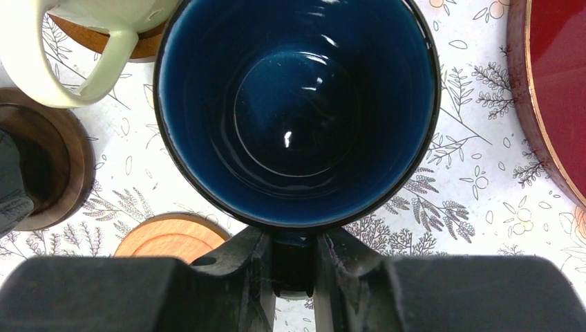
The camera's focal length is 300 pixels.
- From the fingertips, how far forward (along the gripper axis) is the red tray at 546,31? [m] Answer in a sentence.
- Looking down the gripper's axis, the fingertips are behind the red tray at 546,31 by 0.095 m.
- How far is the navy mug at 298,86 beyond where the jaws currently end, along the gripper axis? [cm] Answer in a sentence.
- Along the tool axis, the navy mug at 298,86 sits beyond the tool tip by 3.6 cm.
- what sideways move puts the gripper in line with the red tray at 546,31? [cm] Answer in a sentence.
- The side-to-side move that centers the gripper on the red tray at 546,31 is 15.0 cm to the right.
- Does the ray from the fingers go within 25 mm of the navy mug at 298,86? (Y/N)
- N
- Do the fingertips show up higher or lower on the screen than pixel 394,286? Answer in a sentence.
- In the photo, the fingertips appear higher than pixel 394,286.
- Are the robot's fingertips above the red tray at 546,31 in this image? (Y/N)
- N.
